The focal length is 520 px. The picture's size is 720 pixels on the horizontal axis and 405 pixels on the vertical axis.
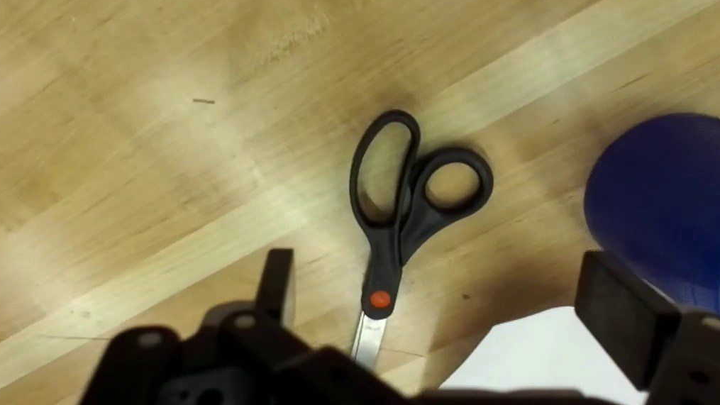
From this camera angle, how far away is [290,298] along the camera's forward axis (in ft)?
0.456

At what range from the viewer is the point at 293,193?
0.913 ft

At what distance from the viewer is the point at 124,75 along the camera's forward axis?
0.261 metres

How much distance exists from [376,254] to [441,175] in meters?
0.054

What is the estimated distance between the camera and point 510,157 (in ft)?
0.872

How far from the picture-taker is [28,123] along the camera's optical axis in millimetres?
272

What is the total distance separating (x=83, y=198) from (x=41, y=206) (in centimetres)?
2.6

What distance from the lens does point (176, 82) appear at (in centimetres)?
26.2

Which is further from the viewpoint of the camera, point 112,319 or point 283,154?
point 112,319

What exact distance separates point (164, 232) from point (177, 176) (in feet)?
0.118

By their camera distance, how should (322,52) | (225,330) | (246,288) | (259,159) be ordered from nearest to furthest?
(225,330)
(322,52)
(259,159)
(246,288)

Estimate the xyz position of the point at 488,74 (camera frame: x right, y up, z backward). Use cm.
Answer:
(6.1, 6.1, -25.2)

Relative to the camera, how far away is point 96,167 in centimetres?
27.9

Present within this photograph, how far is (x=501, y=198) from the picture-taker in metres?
0.273

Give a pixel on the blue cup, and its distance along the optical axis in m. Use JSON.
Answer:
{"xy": [674, 198], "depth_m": 0.208}

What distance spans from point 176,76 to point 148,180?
2.34 inches

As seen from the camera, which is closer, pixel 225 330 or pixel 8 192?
pixel 225 330

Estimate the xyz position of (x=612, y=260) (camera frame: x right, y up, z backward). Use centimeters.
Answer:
(7.1, -1.6, -14.9)
